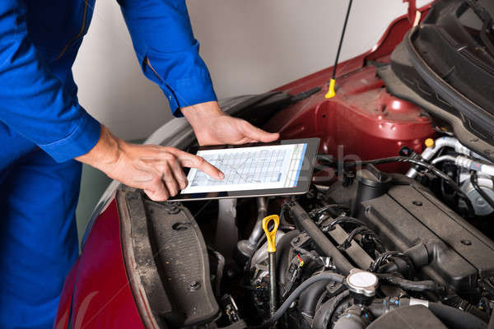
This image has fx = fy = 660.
What's the distance to the digital tablet from the camera position? Answer in millimetres. Number only.

1118

Which one is closer up, the surface at (56, 200) or the surface at (259, 158)?

surface at (259, 158)

How long would a straight line from the surface at (177, 79) to the digital tablet near (253, 169) be? Answer in millimetres. Number only.

299

Please report how much more distance separates the camera from the surface at (177, 79) than from the surface at (396, 230). Answer in millimetres. Number only.

264

From the surface at (56, 200), how far is the surface at (396, 230)? Answer in millimetres. Number only.

749

